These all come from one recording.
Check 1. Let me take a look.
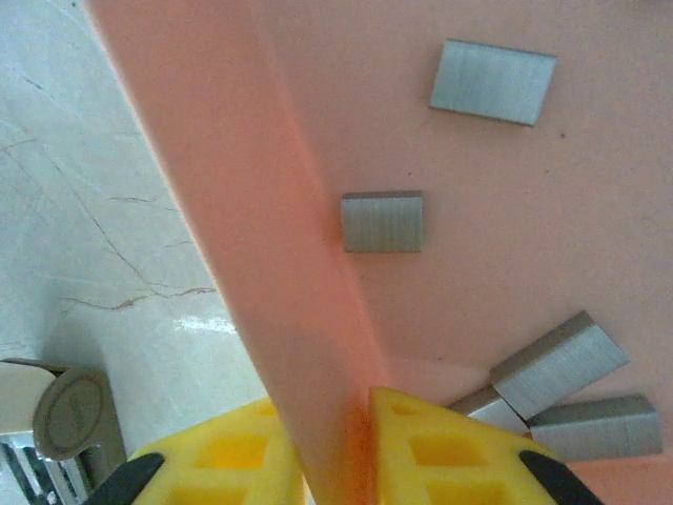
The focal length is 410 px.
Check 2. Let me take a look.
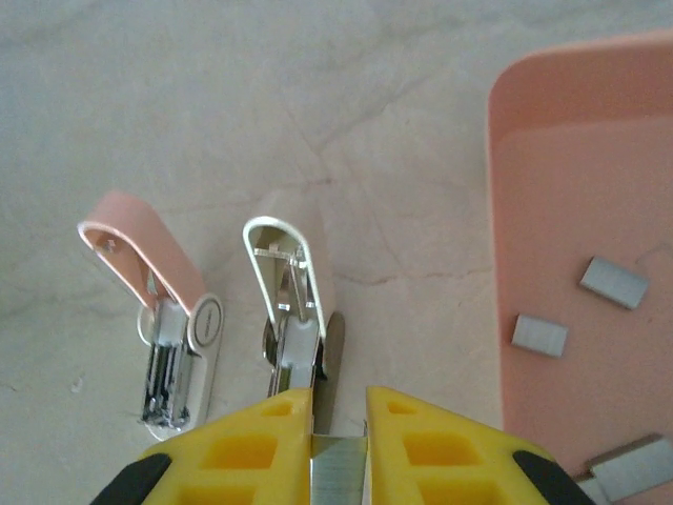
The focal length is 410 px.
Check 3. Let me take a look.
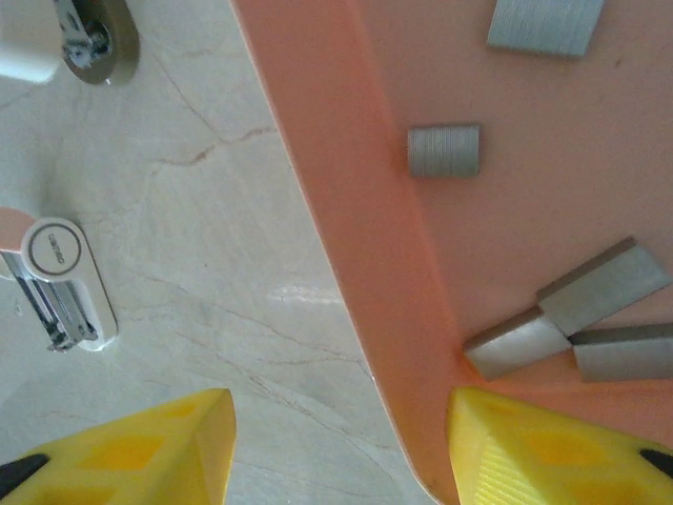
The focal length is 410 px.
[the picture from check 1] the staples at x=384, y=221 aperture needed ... 2 centimetres
